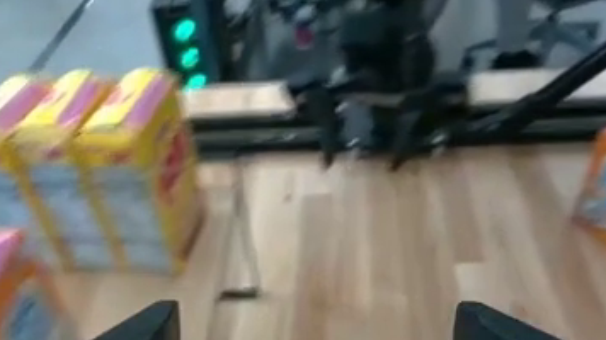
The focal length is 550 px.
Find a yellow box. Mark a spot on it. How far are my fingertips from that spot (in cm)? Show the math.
Where the fingertips would meet: pixel (325, 328), depth ≈ 11.0 cm
Yellow box: pixel (41, 140), depth ≈ 33.7 cm
Ahead = object depth − fingertip depth = 33.7 − 11.0 = 22.7 cm
Right of the fingertips ≈ -15.3 cm
Down from the fingertips ≈ -7.6 cm
Total distance = √(ahead² + right² + down²) = √(22.7² + (-15.3)² + (-7.6)²) = 28.4 cm
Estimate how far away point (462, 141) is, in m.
0.72
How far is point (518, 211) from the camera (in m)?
0.63
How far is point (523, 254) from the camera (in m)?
0.58
